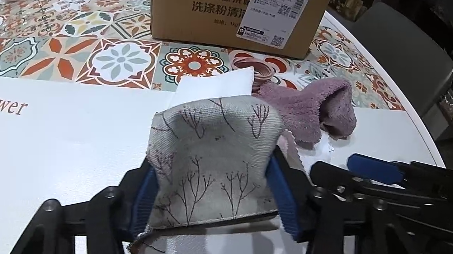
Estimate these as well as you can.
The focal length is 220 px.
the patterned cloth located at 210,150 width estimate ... 59 millimeters
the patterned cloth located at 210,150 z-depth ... 110 millimeters
